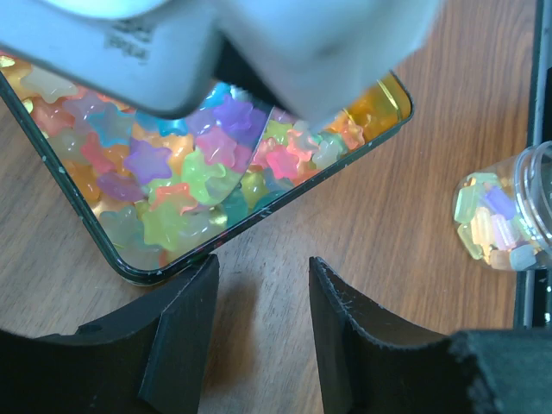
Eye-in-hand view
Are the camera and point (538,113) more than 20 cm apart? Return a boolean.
True
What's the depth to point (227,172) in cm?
17.3 cm.
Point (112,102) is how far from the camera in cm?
16.2 cm.
